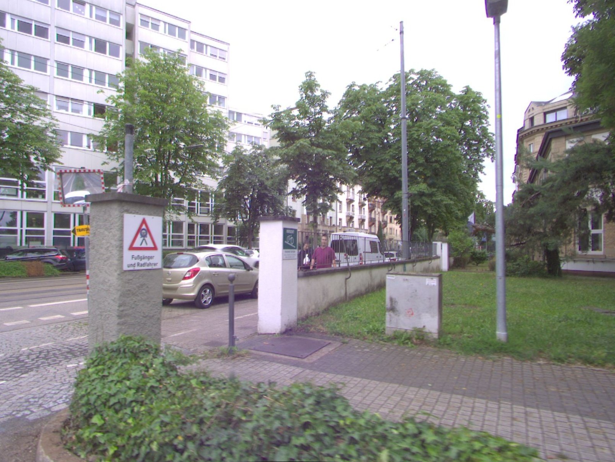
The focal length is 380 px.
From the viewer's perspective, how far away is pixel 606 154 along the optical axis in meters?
14.6

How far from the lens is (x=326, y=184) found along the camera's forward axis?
18.0m

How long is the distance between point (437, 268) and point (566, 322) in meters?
14.5

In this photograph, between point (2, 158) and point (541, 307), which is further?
point (2, 158)

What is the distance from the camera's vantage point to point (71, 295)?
11.5 meters

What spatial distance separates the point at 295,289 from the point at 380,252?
6054 millimetres

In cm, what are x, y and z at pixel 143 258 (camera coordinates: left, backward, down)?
(163, -366, 27)

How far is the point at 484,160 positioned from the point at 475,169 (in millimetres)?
1035

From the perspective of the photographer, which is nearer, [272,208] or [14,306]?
[14,306]

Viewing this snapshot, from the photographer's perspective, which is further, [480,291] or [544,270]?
[544,270]

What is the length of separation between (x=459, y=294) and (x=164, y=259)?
30.3 ft

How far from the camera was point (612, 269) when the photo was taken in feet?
60.7

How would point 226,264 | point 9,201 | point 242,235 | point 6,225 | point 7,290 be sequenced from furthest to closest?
point 242,235 → point 6,225 → point 9,201 → point 7,290 → point 226,264

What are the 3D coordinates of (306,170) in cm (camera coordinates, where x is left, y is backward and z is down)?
(4, -1603, -243)

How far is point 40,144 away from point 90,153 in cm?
1584

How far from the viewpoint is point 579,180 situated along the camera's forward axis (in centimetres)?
1499

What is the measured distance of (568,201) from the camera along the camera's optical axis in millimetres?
15195

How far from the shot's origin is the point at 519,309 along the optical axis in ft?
27.4

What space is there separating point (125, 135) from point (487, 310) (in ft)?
24.6

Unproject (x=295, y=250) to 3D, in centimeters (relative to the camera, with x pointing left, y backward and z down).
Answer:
(22, -654, 33)

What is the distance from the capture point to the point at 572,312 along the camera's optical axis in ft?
26.9

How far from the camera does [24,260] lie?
18.9 meters

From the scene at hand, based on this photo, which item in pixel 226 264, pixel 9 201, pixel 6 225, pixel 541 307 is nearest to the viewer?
pixel 541 307
